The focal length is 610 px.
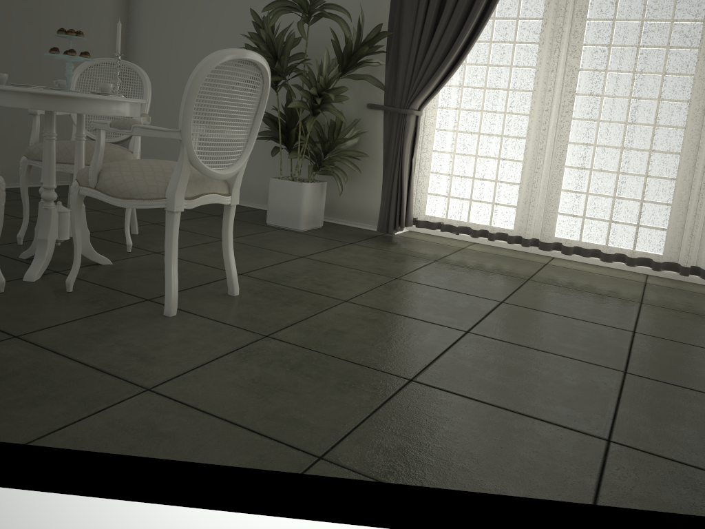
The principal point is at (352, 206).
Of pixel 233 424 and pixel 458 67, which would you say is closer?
pixel 233 424

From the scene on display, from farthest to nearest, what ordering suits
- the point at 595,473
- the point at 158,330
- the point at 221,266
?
the point at 221,266
the point at 158,330
the point at 595,473

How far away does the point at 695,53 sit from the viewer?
3.58m

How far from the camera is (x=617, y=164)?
384cm

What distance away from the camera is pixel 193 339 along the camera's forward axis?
7.15ft

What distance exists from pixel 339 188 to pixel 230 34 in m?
1.81

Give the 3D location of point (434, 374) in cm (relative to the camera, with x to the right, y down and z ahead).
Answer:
(28, 57, 208)

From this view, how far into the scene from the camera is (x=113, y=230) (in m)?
3.83

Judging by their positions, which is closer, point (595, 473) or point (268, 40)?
point (595, 473)

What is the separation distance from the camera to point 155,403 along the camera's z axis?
66.5 inches

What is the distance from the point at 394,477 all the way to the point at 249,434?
1.29 feet

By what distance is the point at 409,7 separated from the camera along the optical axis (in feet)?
13.9

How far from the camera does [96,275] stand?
284 cm

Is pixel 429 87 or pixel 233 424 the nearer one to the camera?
pixel 233 424

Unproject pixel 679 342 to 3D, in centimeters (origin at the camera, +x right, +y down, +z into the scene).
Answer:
(145, 60, 270)

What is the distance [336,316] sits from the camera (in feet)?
8.50

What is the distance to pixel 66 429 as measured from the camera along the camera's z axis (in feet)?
4.97

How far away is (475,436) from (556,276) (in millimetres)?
2299

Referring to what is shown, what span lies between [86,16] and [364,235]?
3278 millimetres

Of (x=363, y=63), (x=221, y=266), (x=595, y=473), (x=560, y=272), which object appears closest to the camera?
(x=595, y=473)

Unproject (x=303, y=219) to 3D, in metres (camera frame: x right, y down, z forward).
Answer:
(-0.35, 0.09, 4.40)

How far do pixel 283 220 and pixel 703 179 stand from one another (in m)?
2.74

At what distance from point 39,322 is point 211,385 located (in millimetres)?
803
